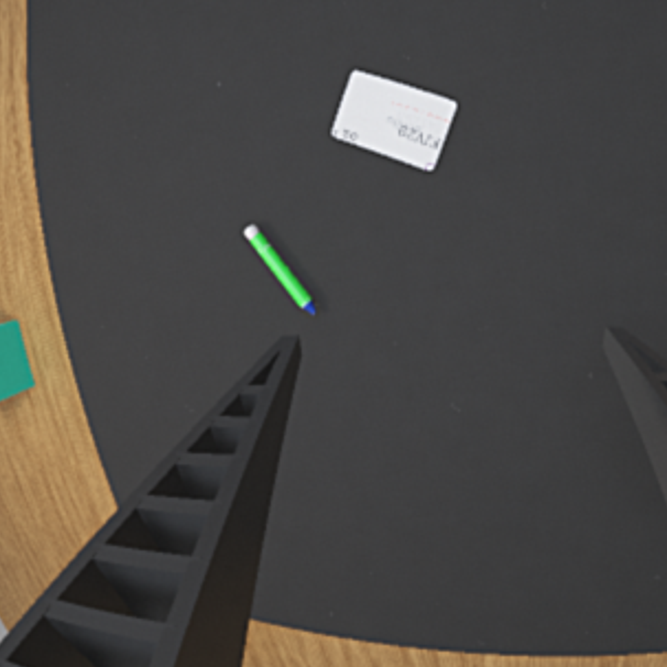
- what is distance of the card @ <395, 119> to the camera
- 0.369m.
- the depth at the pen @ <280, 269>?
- 0.432m.
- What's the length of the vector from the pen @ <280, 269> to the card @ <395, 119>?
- 0.152m.
